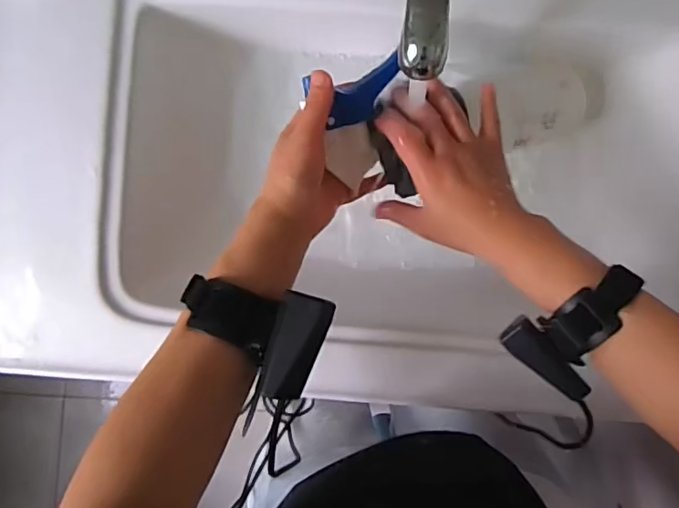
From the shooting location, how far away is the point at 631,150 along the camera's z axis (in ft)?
1.610

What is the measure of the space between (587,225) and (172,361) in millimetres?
417

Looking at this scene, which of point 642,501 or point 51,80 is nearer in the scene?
point 51,80

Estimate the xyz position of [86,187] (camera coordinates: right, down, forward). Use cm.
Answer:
(-23.4, -6.4, 51.1)

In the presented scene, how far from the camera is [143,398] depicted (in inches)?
13.27

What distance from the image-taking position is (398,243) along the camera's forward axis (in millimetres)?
571

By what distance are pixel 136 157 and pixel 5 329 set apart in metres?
0.193

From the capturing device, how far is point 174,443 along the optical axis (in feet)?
1.060

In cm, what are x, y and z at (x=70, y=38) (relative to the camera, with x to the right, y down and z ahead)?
(-24.4, -19.9, 49.2)

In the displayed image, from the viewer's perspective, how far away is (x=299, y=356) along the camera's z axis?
353mm

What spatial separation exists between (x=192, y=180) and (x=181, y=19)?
154 millimetres

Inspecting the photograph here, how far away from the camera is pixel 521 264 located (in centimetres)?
38.1

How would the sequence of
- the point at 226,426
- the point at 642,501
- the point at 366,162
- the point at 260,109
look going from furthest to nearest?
1. the point at 642,501
2. the point at 260,109
3. the point at 366,162
4. the point at 226,426

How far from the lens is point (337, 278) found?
602 mm

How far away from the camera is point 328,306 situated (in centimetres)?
36.1

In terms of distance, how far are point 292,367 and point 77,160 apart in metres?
0.305

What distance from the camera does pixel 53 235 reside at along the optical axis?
0.515 metres

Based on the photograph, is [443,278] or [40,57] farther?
[443,278]

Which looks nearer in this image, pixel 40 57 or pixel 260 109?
pixel 40 57

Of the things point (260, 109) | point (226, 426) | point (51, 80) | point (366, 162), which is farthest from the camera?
point (260, 109)

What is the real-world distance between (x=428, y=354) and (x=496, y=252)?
141mm

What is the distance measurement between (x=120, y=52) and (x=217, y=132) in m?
0.114

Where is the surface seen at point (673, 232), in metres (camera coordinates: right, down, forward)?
(0.313, -0.021, 0.465)
